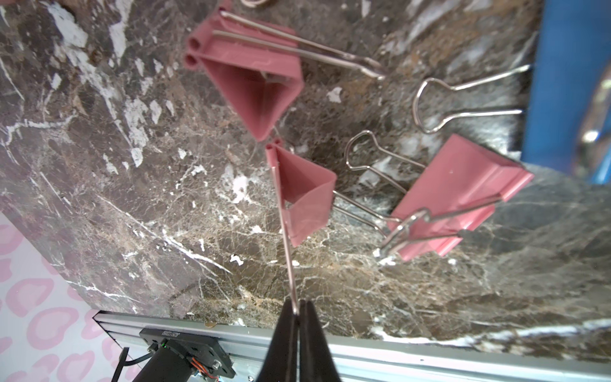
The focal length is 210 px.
**I need to know: is the surface at x=498, y=52 nearer the camera than the surface at x=428, y=295 is? Return a boolean.**
true

**Depth check: which is nearer the camera, the surface at x=90, y=69 or the surface at x=515, y=362?**
surface at x=515, y=362

**What is the true 3D distance from the surface at x=498, y=52 to the surface at x=90, y=69 in centimetres? No need to be exact. Digits only.**
24

**which one is more distant the surface at x=145, y=295 or the surface at x=465, y=314**
surface at x=145, y=295

**Estimate depth: the surface at x=434, y=262. (in centimetres) No need to be exact. Digits only.**
12

